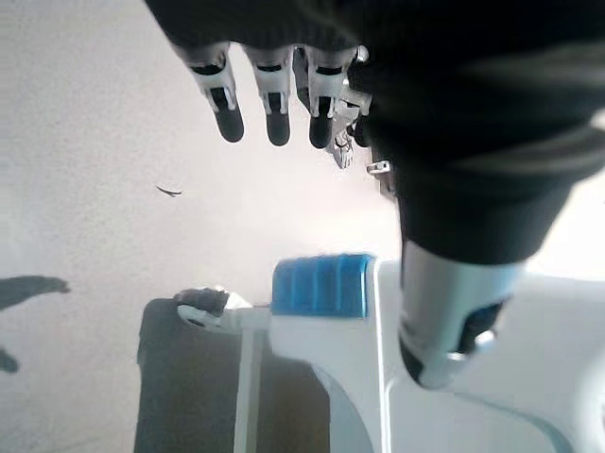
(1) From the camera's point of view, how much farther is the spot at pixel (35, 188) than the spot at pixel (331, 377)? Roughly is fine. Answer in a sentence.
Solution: Relative to the spot at pixel (331, 377), the spot at pixel (35, 188) is further back by 18 cm.
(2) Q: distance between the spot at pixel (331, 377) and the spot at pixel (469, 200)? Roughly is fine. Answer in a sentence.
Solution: In the real scene, the spot at pixel (331, 377) and the spot at pixel (469, 200) are separated by 26 cm, point to point.
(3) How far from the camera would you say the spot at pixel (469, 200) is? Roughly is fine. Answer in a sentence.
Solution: Relative to the camera, the spot at pixel (469, 200) sits at a depth of 7 cm.
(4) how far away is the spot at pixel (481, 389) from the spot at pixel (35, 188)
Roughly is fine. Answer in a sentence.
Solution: The spot at pixel (481, 389) lies at a distance from the spot at pixel (35, 188) of about 64 cm.
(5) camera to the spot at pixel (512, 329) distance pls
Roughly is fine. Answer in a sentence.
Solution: Seen from the camera, the spot at pixel (512, 329) lies at a depth of 23 cm.
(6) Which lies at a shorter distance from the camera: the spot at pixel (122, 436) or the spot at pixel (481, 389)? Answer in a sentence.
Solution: Of the two, the spot at pixel (122, 436) and the spot at pixel (481, 389), the one nearest the camera is the spot at pixel (481, 389).
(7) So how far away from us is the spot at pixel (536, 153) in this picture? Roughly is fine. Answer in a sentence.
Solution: The distance from the camera to the spot at pixel (536, 153) is 6 cm.
